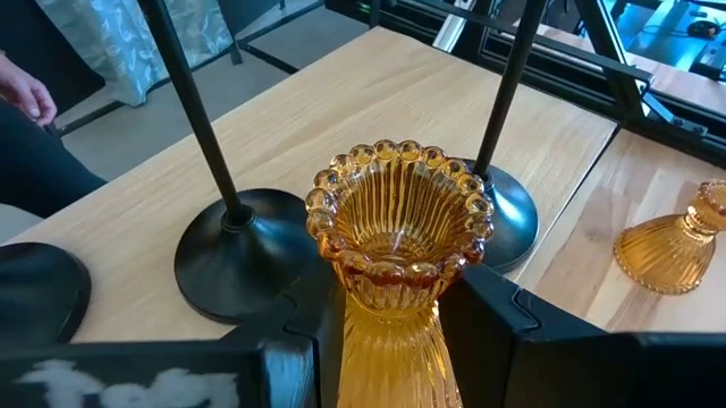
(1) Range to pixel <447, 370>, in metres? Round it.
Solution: 0.10 m.
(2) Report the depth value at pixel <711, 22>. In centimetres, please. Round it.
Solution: 180 cm.
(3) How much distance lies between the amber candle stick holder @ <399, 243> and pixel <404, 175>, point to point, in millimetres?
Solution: 22 mm.
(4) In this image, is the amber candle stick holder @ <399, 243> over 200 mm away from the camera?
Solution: Nope.
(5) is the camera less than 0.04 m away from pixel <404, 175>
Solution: Nope.
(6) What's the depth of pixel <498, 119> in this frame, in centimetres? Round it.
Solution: 13 cm.
